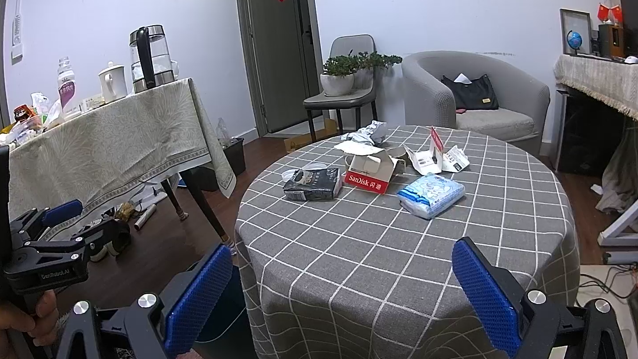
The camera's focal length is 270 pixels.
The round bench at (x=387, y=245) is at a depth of 26.2 centimetres.
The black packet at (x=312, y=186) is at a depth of 36.4 centimetres.
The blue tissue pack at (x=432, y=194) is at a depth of 30.6 centimetres.
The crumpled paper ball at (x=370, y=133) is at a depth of 49.5 centimetres.
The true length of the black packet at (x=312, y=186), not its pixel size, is 8.0 centimetres.
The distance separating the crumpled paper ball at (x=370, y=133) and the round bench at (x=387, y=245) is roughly 27.0 centimetres.
